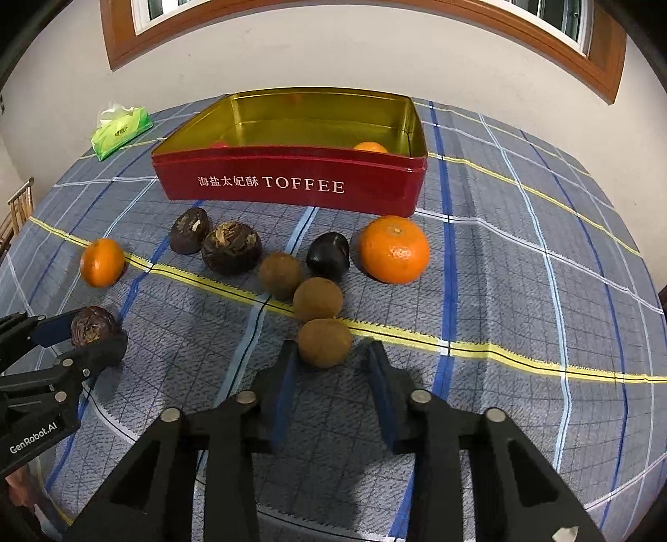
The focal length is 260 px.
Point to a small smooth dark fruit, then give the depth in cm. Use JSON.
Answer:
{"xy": [328, 254], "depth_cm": 14.0}

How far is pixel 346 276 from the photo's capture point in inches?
6.04

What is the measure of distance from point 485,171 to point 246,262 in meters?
0.268

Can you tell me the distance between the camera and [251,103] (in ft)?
0.866

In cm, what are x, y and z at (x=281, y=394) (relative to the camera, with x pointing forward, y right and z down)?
(8.2, -1.8, 3.9)

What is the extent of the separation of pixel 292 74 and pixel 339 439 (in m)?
0.692

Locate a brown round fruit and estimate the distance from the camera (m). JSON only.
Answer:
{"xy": [324, 342], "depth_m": 0.112}

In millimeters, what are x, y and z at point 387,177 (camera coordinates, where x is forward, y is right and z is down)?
(159, 37, -71)

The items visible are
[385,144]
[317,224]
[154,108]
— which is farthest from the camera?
[154,108]

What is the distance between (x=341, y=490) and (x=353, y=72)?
2.248 ft

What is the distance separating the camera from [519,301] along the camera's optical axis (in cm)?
14.2

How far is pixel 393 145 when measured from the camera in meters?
0.249

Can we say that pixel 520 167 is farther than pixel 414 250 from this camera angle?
Yes

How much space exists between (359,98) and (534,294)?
0.268 metres

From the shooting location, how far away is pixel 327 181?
169mm

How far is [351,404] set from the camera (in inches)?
4.44

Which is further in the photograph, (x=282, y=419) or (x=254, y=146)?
(x=254, y=146)

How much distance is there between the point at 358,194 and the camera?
0.174 metres

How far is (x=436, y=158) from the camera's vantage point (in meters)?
0.239
